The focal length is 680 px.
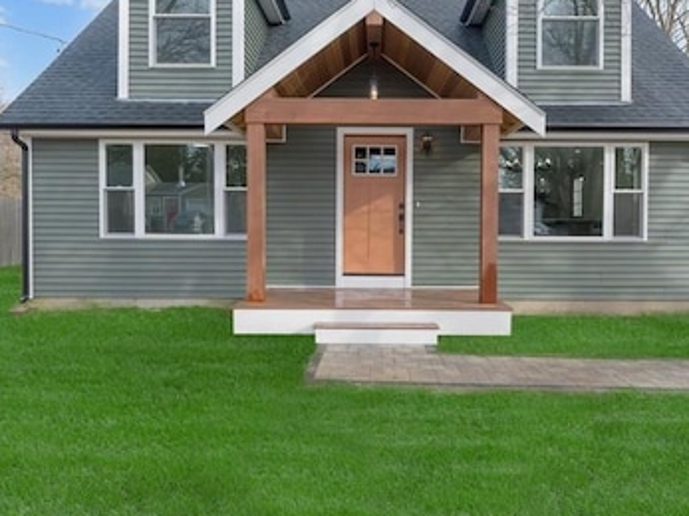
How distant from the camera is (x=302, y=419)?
5.13m

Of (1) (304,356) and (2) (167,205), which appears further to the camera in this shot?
(2) (167,205)

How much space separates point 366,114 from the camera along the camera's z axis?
295 inches

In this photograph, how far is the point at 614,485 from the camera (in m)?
3.88

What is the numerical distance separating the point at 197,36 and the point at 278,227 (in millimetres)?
3166

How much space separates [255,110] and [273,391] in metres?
3.38

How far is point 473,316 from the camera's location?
7.69 meters

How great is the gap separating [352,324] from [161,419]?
3104mm

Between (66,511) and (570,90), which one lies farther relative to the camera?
(570,90)

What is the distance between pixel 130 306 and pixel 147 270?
23.7 inches

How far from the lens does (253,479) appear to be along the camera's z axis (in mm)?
4010

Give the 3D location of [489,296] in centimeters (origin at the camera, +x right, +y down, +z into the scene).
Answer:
(171, 45, 790)

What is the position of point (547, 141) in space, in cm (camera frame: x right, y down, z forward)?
(306, -176, 1003)

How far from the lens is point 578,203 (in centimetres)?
1017

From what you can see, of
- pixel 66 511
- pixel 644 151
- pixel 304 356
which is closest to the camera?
pixel 66 511

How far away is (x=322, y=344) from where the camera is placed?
7.88m

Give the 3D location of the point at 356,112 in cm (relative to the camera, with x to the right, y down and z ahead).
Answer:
(14, -163, 749)

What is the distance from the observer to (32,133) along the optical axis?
33.1 ft

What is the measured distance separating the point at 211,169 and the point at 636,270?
662cm

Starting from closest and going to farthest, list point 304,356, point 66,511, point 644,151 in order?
point 66,511 < point 304,356 < point 644,151

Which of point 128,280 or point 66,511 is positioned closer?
point 66,511

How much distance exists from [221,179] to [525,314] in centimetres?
500

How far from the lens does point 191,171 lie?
1032cm
